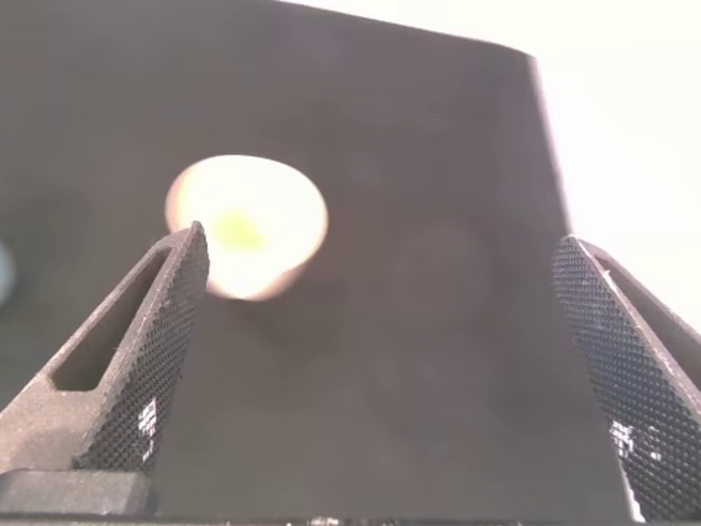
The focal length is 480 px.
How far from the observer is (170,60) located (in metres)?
0.44

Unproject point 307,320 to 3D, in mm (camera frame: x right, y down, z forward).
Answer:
(-35, 47, 383)

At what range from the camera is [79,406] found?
0.07 meters

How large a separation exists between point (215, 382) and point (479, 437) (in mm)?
214

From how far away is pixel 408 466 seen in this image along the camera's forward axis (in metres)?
0.36

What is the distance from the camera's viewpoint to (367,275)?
1.351 feet

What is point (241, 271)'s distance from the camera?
0.30 meters

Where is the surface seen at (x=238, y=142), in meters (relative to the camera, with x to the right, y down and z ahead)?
(-0.101, -0.109, 0.429)

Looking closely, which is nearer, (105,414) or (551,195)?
(105,414)

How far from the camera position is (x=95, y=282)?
35.2 centimetres

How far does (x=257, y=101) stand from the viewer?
45.1 cm

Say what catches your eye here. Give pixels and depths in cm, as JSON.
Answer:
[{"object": "cream-beige cup", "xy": [249, 222], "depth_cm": 32.1}]

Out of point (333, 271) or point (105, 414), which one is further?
point (333, 271)

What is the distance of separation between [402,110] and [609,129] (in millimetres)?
212

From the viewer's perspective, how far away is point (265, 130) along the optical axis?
441mm

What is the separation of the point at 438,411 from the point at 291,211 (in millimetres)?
200

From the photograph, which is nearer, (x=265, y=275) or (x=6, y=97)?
(x=265, y=275)

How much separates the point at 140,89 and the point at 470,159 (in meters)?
0.32
